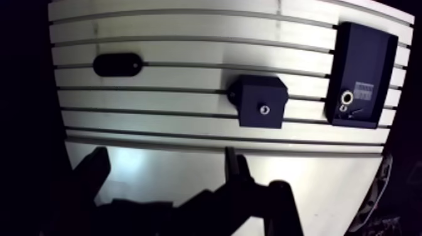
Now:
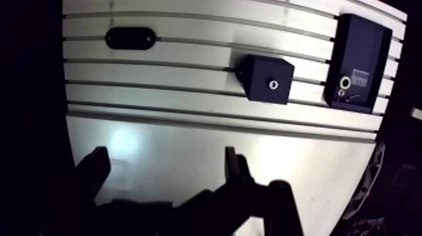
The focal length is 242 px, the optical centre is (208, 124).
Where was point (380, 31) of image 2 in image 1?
[385, 38]
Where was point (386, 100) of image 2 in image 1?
[393, 111]
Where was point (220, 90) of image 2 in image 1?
[212, 112]
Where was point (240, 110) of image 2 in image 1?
[236, 132]
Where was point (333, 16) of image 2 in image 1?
[332, 26]
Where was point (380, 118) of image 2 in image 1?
[387, 130]
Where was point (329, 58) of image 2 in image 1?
[328, 72]
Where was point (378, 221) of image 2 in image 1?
[393, 221]
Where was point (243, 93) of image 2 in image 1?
[236, 115]
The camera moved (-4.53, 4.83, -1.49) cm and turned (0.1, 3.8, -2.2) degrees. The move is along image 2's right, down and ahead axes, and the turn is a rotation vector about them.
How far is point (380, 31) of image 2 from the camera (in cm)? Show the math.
Match in image 1: (385, 38)
Lens distortion: too large to triangulate
Depth by eye ≈ 41.7 cm
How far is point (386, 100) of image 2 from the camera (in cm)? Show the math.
Match in image 1: (393, 111)
Lens distortion: too large to triangulate
Depth by eye ≈ 49.6 cm
